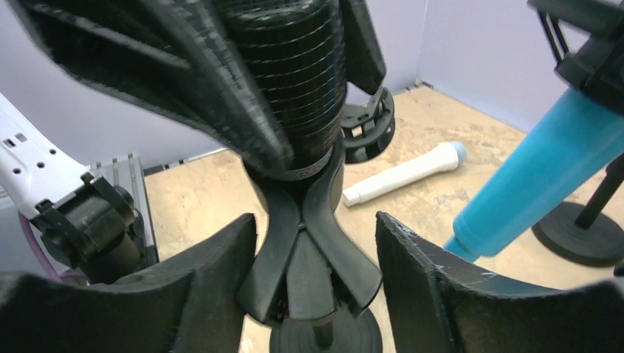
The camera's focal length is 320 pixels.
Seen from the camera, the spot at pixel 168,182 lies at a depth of 58.9 centimetres.
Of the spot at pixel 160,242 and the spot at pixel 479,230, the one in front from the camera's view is the spot at pixel 479,230.
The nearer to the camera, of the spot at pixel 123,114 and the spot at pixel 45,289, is the spot at pixel 45,289.
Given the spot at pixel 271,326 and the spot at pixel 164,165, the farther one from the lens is the spot at pixel 164,165.
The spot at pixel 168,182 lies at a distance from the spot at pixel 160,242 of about 14.7 centimetres.
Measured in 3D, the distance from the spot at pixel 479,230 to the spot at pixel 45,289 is 19.3 centimetres.
